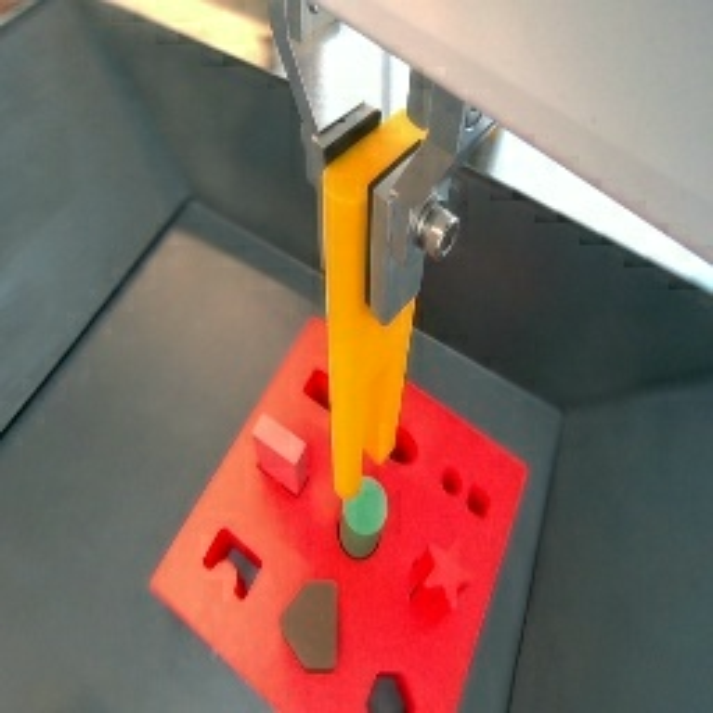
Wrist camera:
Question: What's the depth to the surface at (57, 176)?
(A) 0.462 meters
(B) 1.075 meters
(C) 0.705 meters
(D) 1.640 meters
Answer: A

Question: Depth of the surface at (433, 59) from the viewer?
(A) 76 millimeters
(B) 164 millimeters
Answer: A

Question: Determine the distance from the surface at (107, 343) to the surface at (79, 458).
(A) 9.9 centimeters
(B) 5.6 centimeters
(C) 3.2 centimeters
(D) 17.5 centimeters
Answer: A

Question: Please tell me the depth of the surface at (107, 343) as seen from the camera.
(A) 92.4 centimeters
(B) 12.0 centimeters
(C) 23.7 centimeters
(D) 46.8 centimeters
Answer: D

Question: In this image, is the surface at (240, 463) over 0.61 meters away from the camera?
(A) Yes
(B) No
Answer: B

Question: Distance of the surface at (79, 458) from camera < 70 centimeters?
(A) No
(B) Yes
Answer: B

